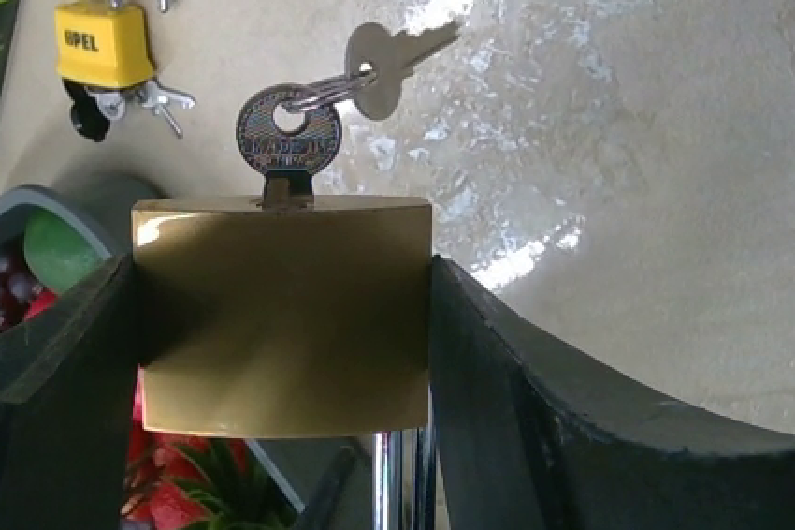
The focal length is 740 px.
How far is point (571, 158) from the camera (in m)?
0.26
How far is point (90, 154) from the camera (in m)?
0.44
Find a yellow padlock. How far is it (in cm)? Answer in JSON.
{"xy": [109, 36], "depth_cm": 34.2}
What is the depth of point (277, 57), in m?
0.32
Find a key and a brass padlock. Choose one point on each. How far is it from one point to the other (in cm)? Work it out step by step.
Key: pixel (285, 135), depth ~ 14.6 cm
Brass padlock: pixel (279, 319), depth ~ 13.4 cm
Gap in the image plane ~ 3.4 cm
Depth gap = 14.6 - 13.4 = 1.2 cm
Total distance = sqrt(gap in the image plane**2 + depth gap**2) = sqrt(3.4**2 + 1.2**2) = 3.6 cm
